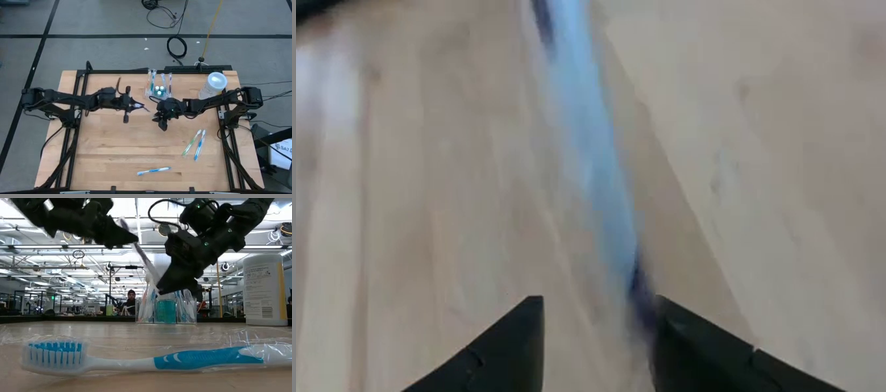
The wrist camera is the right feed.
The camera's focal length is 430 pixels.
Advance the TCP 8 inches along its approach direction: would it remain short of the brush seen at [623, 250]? no
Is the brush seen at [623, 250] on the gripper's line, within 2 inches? yes
